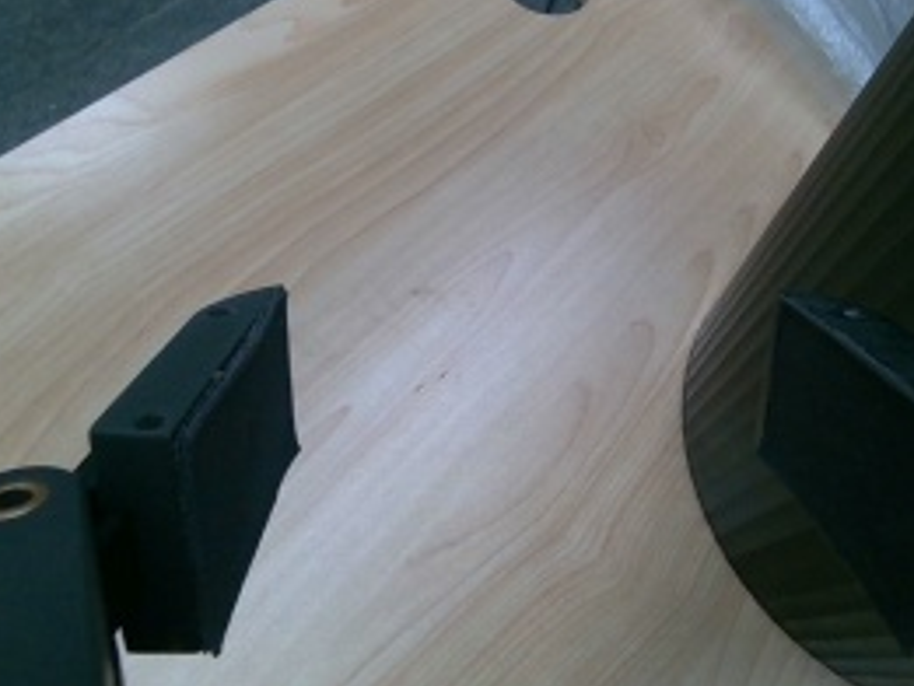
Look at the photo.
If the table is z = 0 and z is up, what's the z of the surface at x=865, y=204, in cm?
13.8 centimetres.
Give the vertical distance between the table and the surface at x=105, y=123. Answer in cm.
0.0 centimetres.
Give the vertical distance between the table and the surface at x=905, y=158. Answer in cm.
15.6 centimetres.
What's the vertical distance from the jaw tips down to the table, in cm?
17.8 centimetres.
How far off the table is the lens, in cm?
28.0 centimetres.
